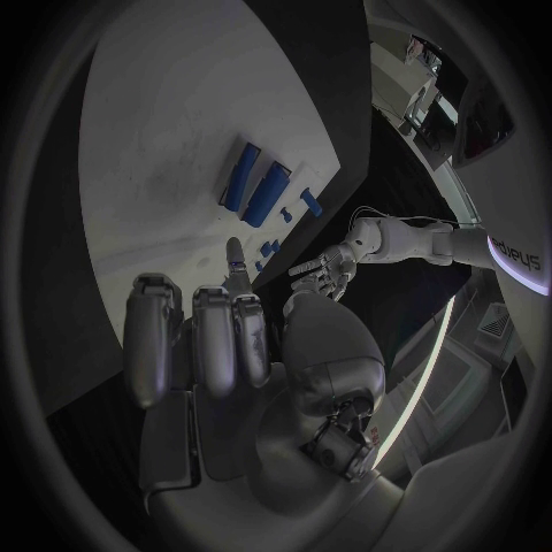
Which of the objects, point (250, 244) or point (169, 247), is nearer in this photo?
point (169, 247)

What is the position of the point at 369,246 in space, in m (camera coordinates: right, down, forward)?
(0.288, -0.068, 0.402)

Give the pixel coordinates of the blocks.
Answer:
(257, 188)

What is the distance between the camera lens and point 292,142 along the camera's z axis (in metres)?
0.177

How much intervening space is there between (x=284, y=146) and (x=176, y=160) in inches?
5.30

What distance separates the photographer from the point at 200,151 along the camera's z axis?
0.111 metres

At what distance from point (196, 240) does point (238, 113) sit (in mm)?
134

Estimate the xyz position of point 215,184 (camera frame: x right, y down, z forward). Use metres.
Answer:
(-0.062, -0.080, 0.151)

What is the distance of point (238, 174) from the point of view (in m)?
0.129

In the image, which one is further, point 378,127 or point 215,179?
point 378,127

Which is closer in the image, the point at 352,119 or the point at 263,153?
the point at 263,153

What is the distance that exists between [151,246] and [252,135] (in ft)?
0.465

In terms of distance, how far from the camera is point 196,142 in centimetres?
10.2

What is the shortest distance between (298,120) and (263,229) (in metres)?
0.180

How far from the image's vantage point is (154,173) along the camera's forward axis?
0.093m

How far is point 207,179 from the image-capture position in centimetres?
14.0

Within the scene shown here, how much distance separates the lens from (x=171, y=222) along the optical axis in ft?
0.459

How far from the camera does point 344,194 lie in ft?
1.890
